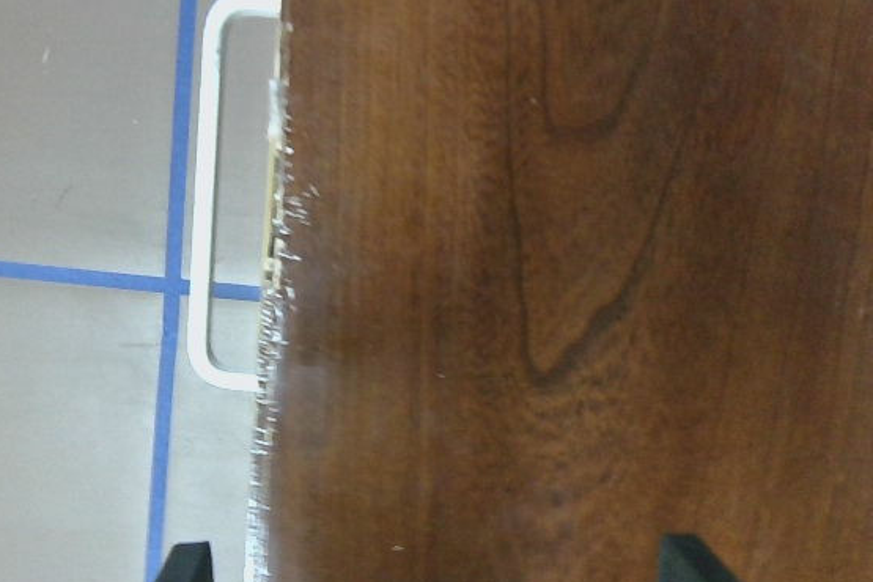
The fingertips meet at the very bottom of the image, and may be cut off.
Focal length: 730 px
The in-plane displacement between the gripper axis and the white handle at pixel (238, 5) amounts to 10 centimetres left and 20 centimetres up.
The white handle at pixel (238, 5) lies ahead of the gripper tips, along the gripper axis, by 31 centimetres.
